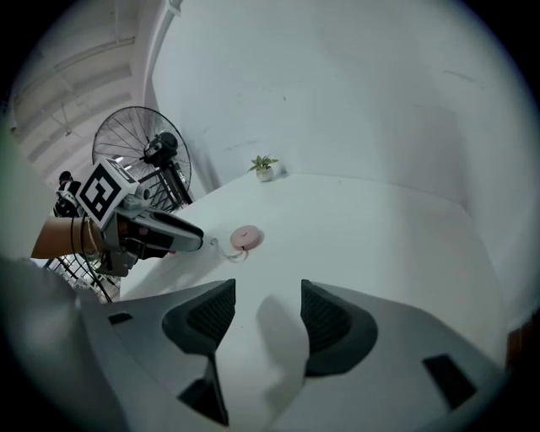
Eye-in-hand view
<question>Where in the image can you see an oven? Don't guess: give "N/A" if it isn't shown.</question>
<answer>N/A</answer>
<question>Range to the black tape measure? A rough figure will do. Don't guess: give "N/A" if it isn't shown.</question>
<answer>N/A</answer>
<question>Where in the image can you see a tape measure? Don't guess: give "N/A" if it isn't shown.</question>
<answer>(245, 238)</answer>
